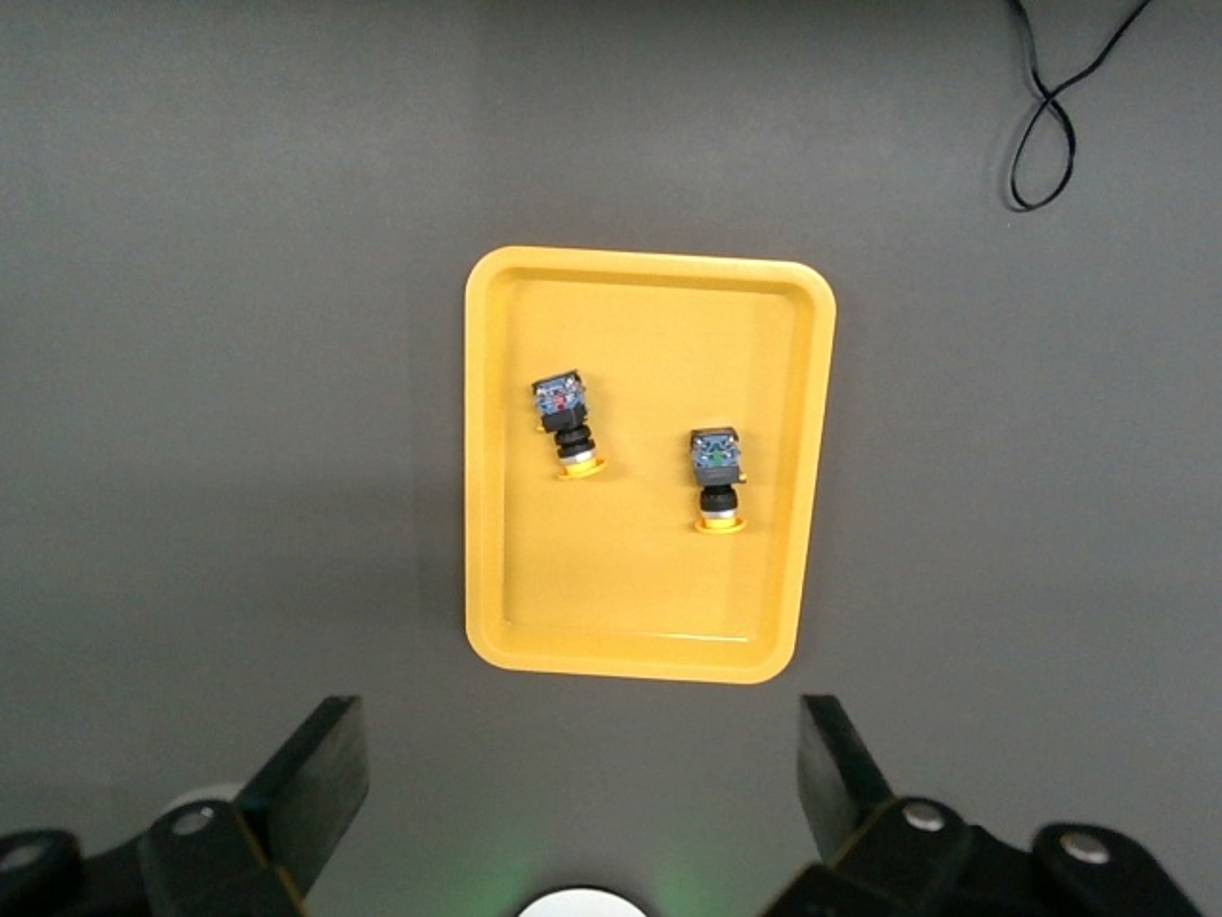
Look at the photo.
1. In the real world, how wide is the yellow tray located at column 592, row 574 in millimeters? Number only.
264
